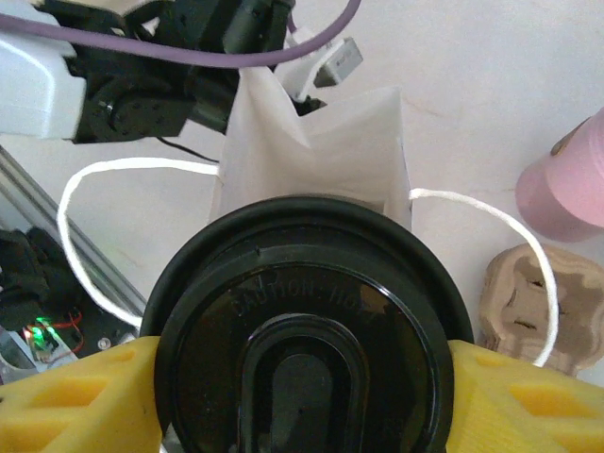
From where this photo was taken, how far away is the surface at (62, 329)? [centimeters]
44.7 cm
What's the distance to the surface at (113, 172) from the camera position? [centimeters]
50.1 cm
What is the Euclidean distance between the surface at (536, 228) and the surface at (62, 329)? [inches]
22.7 in
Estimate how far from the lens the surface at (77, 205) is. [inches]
19.5 in
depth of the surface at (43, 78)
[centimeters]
19.5 cm
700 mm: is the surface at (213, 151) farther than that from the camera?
No
